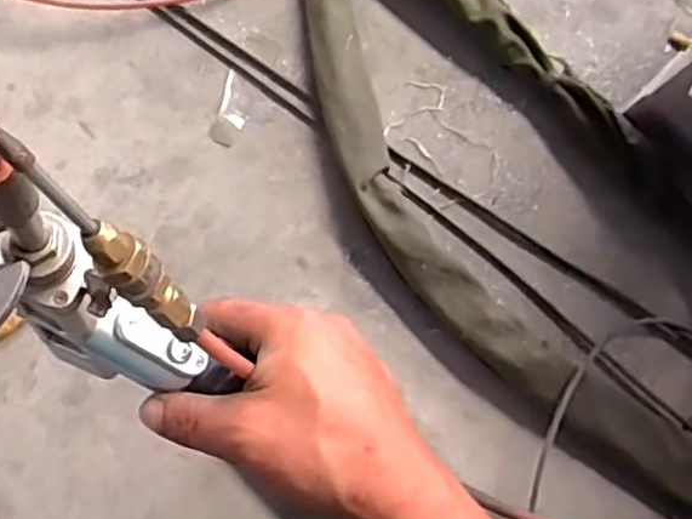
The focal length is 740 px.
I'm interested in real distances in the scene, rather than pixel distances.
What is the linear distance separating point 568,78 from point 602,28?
9.4 centimetres

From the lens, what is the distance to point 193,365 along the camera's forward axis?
0.35 meters

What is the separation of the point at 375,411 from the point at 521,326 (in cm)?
39.8

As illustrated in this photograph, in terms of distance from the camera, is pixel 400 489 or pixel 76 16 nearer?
pixel 400 489

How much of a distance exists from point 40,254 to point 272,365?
11.6cm

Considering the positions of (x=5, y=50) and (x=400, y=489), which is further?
(x=5, y=50)

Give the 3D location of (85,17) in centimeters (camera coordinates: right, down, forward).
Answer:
(-27.5, -25.5, 73.8)

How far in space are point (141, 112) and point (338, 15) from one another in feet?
0.74

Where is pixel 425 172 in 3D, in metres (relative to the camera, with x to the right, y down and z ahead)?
(0.075, -0.087, 0.736)

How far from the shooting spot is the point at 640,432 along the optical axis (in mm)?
691

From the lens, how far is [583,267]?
0.74 metres

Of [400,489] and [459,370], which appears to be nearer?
[400,489]

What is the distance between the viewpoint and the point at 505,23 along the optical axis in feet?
2.44

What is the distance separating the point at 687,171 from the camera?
0.74m

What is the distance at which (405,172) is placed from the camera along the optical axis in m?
0.73

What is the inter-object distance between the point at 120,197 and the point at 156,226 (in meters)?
0.05

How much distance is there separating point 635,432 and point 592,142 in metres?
0.27

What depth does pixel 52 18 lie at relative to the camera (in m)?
0.74

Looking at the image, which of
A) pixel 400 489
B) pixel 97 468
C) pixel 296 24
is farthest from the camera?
pixel 296 24

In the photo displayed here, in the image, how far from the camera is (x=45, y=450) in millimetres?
680

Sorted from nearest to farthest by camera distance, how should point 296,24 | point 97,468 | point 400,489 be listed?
1. point 400,489
2. point 97,468
3. point 296,24

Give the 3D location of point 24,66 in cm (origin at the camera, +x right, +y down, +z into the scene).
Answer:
(-33.6, -20.2, 72.9)

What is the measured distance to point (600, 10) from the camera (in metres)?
0.79
